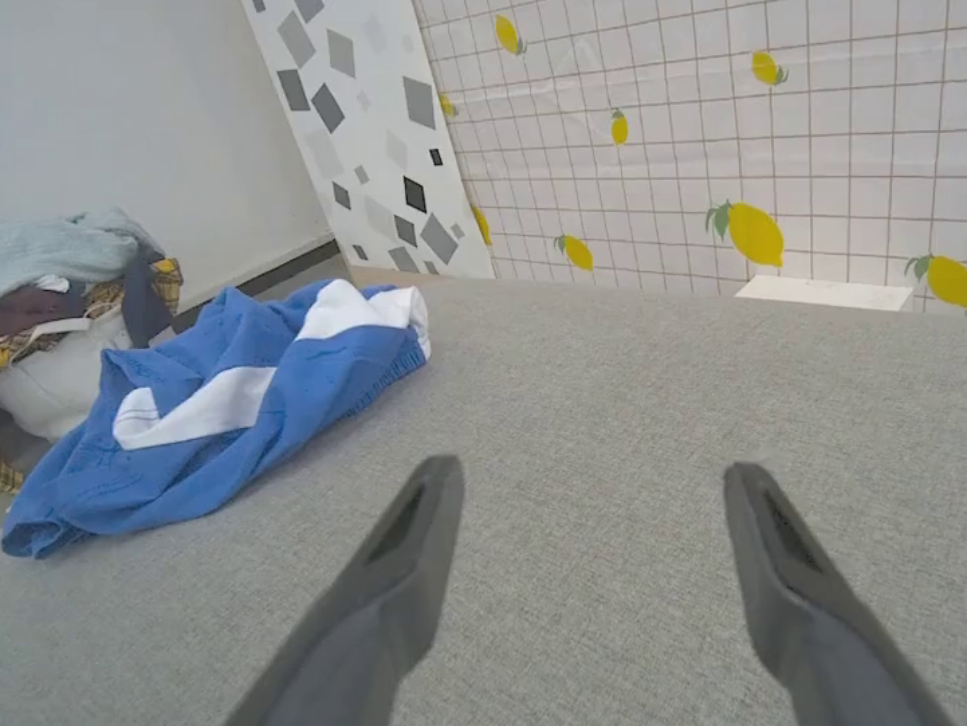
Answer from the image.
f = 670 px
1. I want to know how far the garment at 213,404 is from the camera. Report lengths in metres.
About 0.354 m
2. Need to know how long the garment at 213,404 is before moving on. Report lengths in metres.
About 0.251 m
